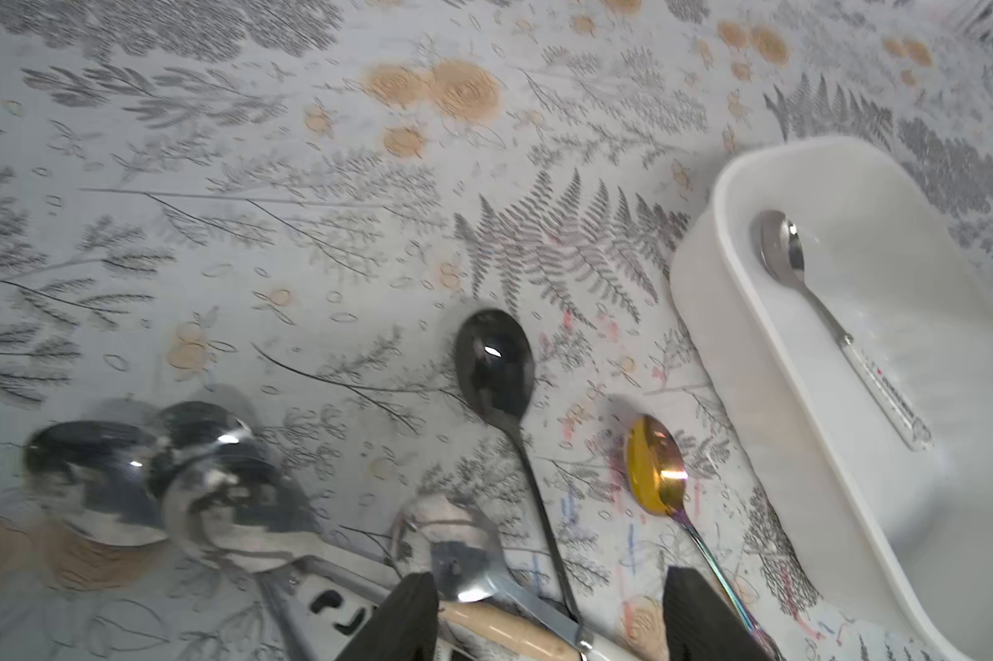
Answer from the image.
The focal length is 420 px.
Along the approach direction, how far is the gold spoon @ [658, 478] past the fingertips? 9 centimeters
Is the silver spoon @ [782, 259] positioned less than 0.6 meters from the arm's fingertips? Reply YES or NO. YES
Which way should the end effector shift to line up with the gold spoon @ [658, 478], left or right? right
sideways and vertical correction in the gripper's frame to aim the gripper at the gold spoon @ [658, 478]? right by 6 centimeters and down by 6 centimeters
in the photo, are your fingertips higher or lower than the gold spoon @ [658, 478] lower
